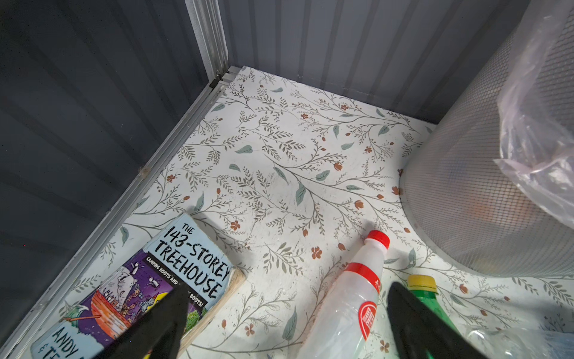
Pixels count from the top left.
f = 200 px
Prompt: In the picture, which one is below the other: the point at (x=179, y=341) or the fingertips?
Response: the point at (x=179, y=341)

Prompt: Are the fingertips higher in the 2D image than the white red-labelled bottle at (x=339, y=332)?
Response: yes

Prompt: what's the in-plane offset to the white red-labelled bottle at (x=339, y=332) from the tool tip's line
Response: right: 0.057 metres, then down: 0.142 metres

